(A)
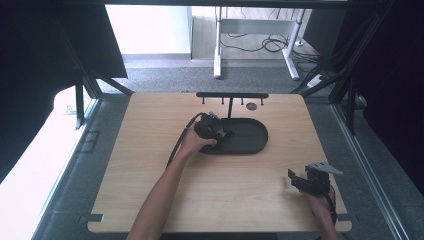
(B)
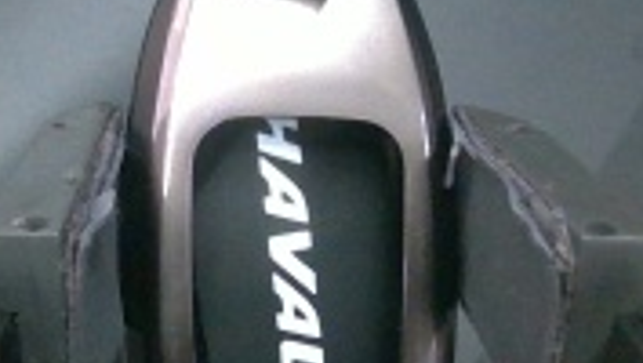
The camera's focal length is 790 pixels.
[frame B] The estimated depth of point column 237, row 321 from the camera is 88 millimetres.
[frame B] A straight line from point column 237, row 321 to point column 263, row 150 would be 20 millimetres long.
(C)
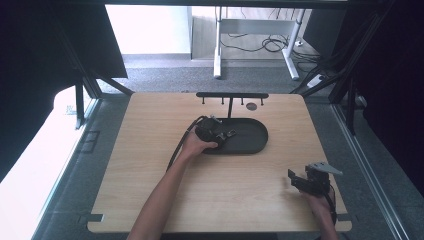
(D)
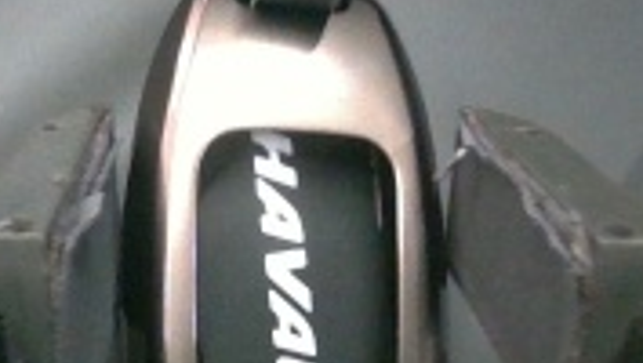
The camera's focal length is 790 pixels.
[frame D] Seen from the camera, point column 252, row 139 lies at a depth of 94 millimetres.
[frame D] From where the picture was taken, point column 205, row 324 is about 90 millimetres away.
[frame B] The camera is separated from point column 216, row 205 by 89 millimetres.
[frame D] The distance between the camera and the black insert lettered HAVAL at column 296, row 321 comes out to 92 millimetres.
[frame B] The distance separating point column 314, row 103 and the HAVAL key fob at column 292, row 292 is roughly 22 millimetres.
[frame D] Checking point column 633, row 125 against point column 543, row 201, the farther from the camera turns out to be point column 633, row 125.
